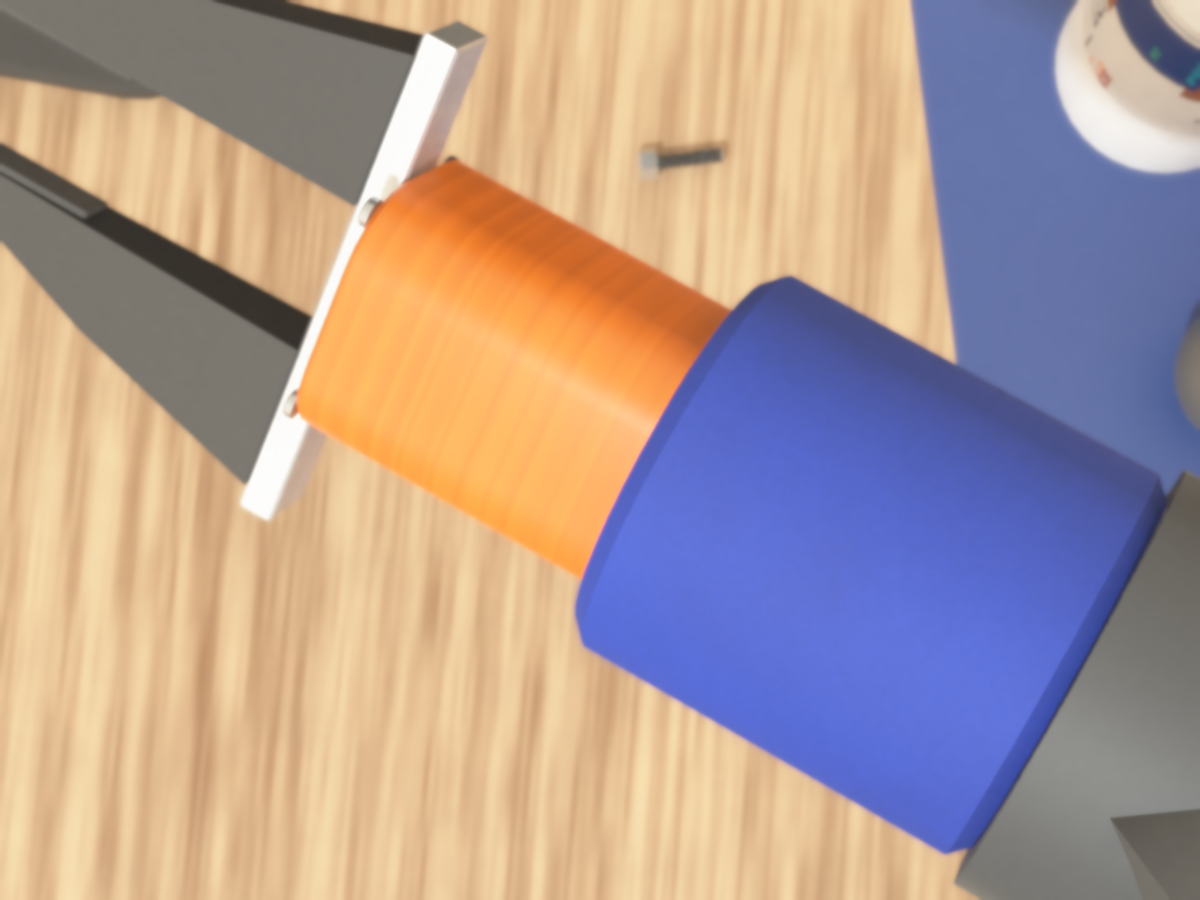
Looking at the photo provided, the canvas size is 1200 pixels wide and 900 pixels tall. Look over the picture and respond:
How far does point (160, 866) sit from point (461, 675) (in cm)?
9.6

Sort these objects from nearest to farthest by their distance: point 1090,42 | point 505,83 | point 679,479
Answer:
1. point 679,479
2. point 1090,42
3. point 505,83

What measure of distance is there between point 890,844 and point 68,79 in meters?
0.308

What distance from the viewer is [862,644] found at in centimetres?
35.4

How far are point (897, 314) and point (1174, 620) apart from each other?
1.225 ft

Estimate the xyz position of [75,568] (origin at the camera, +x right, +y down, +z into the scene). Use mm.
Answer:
(-143, 32, 704)

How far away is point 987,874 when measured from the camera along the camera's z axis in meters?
0.362

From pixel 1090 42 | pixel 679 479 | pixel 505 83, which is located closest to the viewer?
pixel 679 479

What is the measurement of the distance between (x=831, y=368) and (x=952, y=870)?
35.9 centimetres

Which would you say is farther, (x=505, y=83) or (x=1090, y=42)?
(x=505, y=83)

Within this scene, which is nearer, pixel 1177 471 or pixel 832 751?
pixel 832 751

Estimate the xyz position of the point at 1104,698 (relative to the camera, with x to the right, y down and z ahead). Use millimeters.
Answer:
(68, 33, 345)

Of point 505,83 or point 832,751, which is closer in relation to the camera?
point 832,751

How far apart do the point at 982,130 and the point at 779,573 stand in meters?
0.390

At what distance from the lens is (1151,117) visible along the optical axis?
67.4 cm

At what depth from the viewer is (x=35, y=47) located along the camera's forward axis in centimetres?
71.3

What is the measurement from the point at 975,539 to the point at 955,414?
2.1 cm

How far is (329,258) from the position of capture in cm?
71.6

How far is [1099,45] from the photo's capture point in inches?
26.36

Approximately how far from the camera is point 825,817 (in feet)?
2.286

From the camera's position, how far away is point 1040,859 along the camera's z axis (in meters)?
0.354

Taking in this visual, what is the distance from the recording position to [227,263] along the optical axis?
2.347 ft

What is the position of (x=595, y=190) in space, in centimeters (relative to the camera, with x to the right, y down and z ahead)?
(-0.1, -7.2, 71.9)
